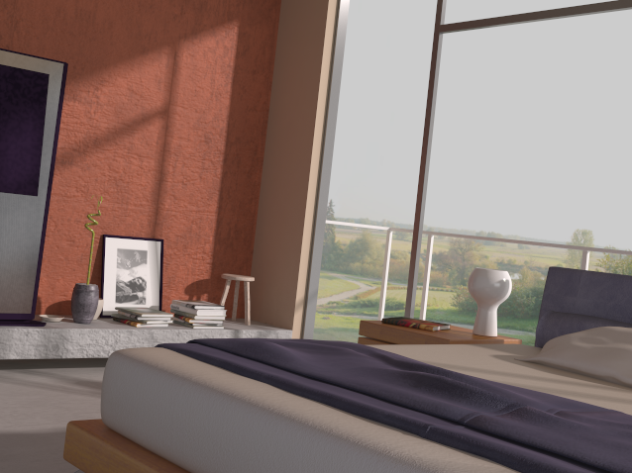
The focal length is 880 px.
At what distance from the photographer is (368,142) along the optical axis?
23264 mm

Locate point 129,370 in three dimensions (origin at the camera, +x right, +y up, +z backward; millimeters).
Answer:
(-575, -413, -2750)

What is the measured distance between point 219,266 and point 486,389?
4.20m

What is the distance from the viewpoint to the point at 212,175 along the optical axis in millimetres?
6491

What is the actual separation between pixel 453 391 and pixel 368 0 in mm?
21886

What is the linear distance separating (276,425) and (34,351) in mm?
3331

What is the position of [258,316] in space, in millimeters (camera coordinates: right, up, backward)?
(-435, -598, -6670)

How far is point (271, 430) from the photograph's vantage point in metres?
2.18

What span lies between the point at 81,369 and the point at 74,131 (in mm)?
1545

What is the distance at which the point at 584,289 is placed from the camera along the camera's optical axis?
4172 millimetres

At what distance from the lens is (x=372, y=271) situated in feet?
76.4

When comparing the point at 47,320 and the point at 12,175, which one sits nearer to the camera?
the point at 12,175

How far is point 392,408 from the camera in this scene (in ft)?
7.48

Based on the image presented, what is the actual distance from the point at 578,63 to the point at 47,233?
20.2 meters

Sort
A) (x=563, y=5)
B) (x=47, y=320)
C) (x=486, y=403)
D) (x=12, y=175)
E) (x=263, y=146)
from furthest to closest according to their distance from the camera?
(x=563, y=5) > (x=263, y=146) > (x=47, y=320) > (x=12, y=175) > (x=486, y=403)

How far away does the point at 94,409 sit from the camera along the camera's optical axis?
447 cm

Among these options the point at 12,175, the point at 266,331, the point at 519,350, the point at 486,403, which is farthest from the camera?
the point at 266,331

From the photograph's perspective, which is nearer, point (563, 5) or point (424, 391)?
point (424, 391)

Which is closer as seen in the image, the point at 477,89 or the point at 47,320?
the point at 47,320

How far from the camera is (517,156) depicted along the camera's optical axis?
23290 mm

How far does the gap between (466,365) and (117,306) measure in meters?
3.27

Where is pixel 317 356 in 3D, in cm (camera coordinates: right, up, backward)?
(1, -40, -296)

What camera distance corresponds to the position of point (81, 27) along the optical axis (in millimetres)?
5745
